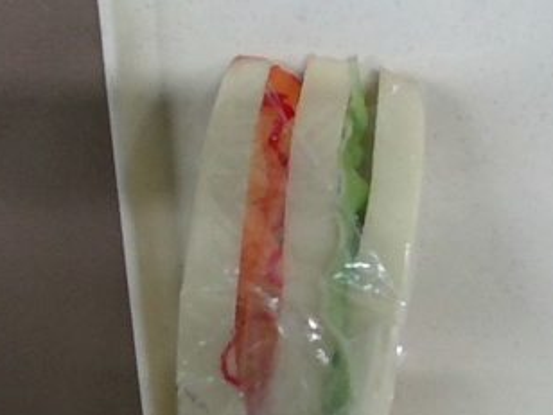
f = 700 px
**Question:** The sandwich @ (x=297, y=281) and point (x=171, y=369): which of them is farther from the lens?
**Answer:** point (x=171, y=369)

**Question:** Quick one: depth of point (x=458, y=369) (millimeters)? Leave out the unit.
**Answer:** 201

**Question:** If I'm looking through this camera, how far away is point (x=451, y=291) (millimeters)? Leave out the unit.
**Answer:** 196

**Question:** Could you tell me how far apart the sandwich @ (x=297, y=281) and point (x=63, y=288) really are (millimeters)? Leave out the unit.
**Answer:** 105

